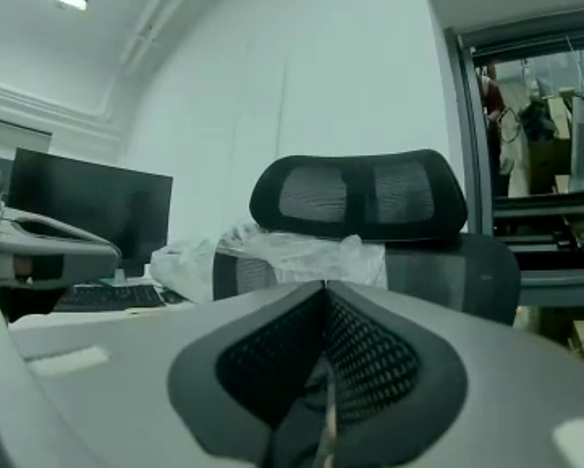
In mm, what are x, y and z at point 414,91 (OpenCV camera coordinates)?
(325, -366, 519)

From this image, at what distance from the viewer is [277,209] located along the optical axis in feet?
1.585

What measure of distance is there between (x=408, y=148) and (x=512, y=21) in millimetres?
751

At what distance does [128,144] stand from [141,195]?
10.218 feet

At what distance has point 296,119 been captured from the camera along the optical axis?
82.4 centimetres

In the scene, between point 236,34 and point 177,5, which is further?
point 177,5

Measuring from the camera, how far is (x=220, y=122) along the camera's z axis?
1.232 metres

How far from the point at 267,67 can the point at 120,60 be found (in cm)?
357.2

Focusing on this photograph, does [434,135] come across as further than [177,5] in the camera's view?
No

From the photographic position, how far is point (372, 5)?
22.56 inches

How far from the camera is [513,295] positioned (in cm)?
30.4

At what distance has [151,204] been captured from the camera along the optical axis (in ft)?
3.501

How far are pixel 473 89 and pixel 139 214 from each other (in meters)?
1.468

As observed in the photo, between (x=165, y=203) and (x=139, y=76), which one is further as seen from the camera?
(x=139, y=76)

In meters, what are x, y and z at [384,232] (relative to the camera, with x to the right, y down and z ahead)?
(0.164, 0.002, 0.426)

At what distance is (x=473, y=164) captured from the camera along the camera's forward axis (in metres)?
0.677

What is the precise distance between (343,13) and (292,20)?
0.335 m

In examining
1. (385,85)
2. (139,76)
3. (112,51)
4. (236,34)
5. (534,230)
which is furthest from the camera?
(139,76)

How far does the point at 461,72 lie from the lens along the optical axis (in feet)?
2.111

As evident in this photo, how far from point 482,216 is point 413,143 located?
41.9cm

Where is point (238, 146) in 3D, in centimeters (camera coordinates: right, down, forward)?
(-25.7, -39.4, 108.6)

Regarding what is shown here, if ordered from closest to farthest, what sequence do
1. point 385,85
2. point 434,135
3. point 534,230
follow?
1. point 434,135
2. point 385,85
3. point 534,230

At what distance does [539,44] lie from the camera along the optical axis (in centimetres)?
43.2
